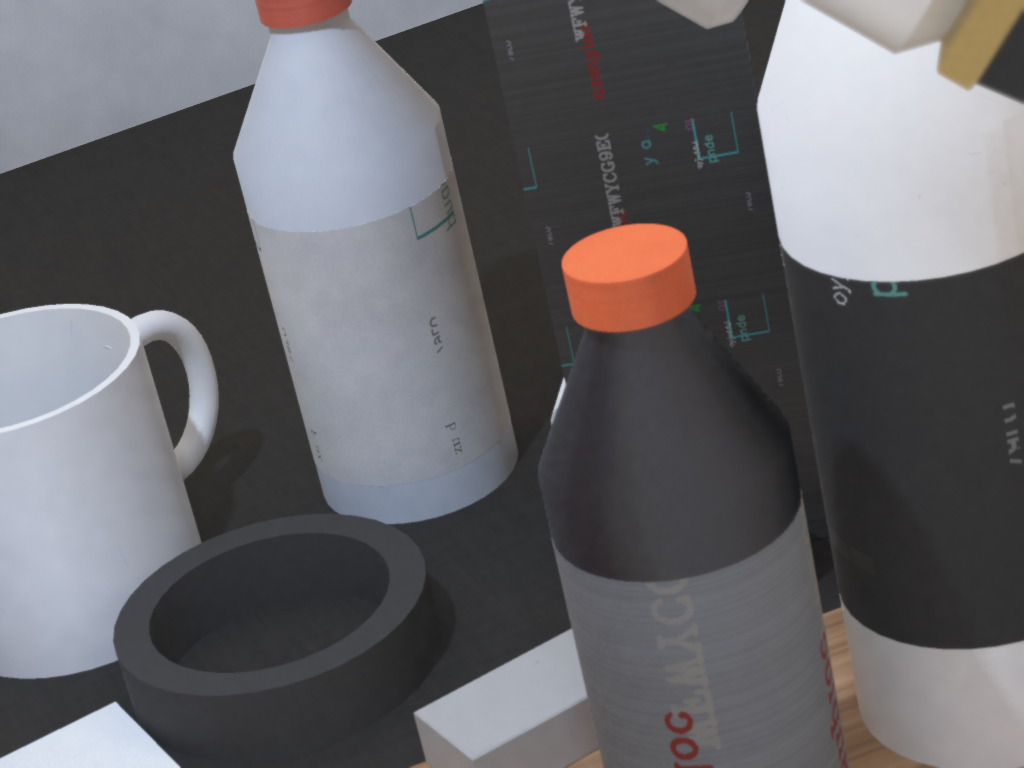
| farther from lens, the mug @ x=89, y=476 or the bottle @ x=681, y=530 | mug |
| farther from lens, the point at x=327, y=732 or the point at x=123, y=148 | point at x=123, y=148 |
| farther from lens, the point at x=427, y=699 or the point at x=884, y=234 | point at x=427, y=699 |
| farther from lens, the point at x=550, y=667 or the point at x=195, y=514 | point at x=195, y=514 |
| the point at x=29, y=570 z-depth (mm) | 862 |
| the point at x=195, y=514 / the mug @ x=89, y=476 distance (mm) | 104 |
